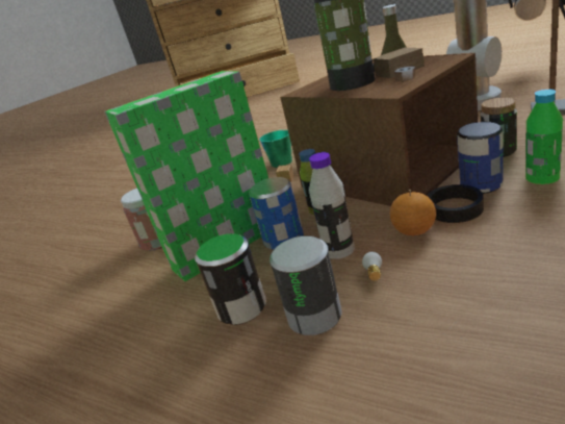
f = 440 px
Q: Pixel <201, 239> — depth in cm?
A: Maybe 75.4 cm.
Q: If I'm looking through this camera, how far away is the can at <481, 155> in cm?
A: I'd estimate 74.0 cm.
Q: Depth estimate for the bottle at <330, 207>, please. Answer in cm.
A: Estimated at 66.6 cm.
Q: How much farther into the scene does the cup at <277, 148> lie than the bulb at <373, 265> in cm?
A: By about 44.9 cm.
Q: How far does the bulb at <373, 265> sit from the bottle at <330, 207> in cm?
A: Roughly 10.6 cm in a straight line.
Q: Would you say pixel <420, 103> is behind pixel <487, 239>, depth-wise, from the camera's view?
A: yes
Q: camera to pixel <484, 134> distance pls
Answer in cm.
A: It's about 72.7 cm away.
